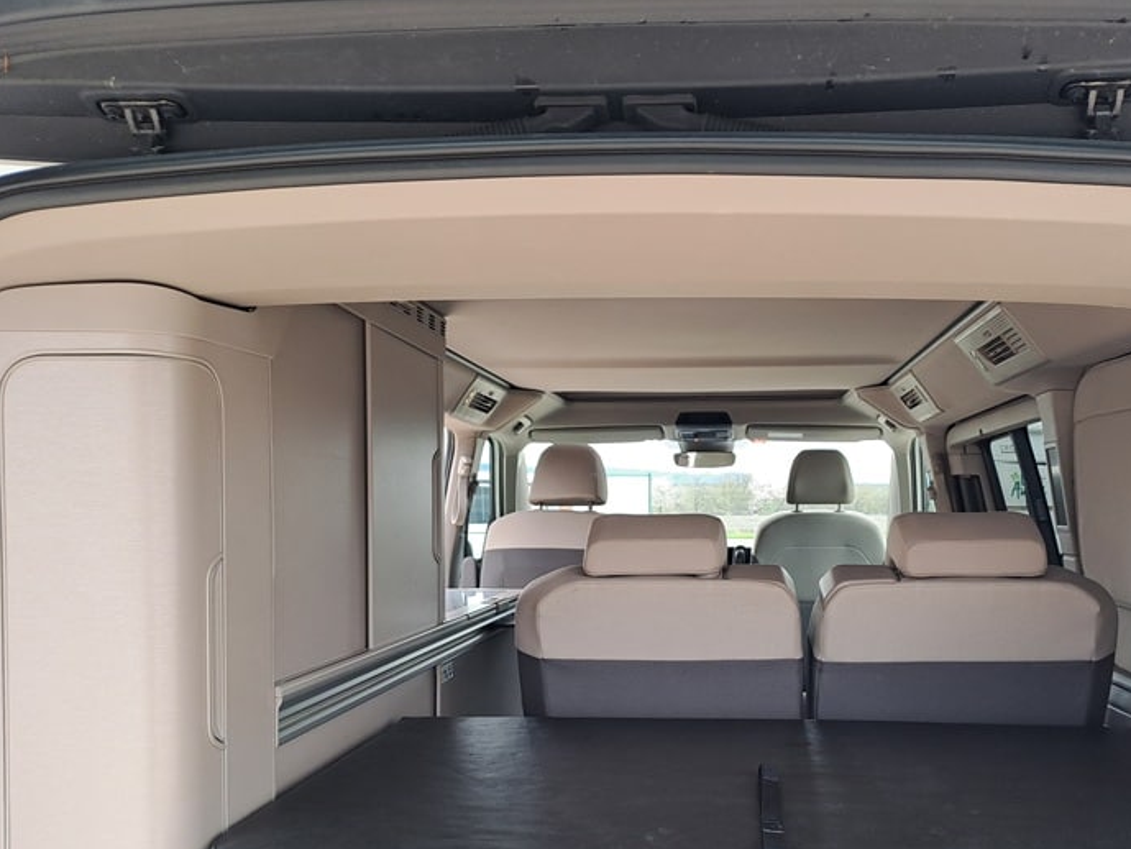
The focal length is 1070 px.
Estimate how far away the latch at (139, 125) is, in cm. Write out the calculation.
Edge pixels: (99, 110), (184, 110)
Actual span ~ 6.7 cm
Span in pixels = 184 - 99 = 85 px
Depth = focal length * actual span / span in pixels = 1070 * 6.7 / 85 = 84.3 cm
